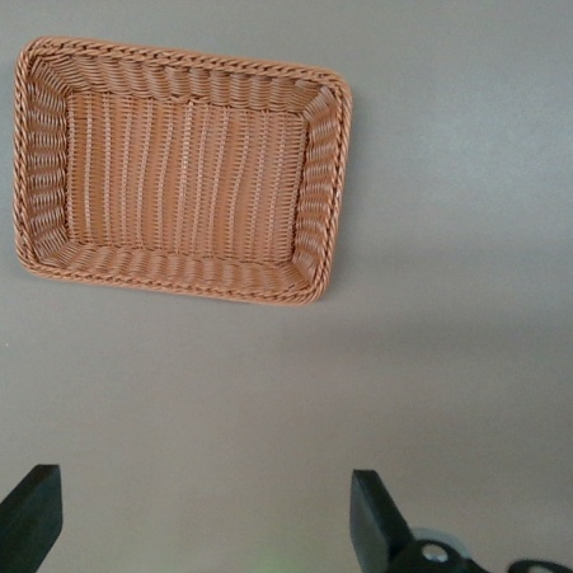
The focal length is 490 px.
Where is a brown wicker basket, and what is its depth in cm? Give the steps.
Position in the image: (175, 170)
Endpoints: (15, 152), (341, 191)
Apparent size = √((341 − 15)² + (191 − 152)²) = 328 px
Actual size ≈ 34.4 cm
Distance from the camera = focal length × actual size / apparent size = 490 × 34.4 / 328 = 51.4 cm
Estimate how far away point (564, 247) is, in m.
0.59
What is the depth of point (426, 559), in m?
0.10
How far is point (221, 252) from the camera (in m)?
0.59
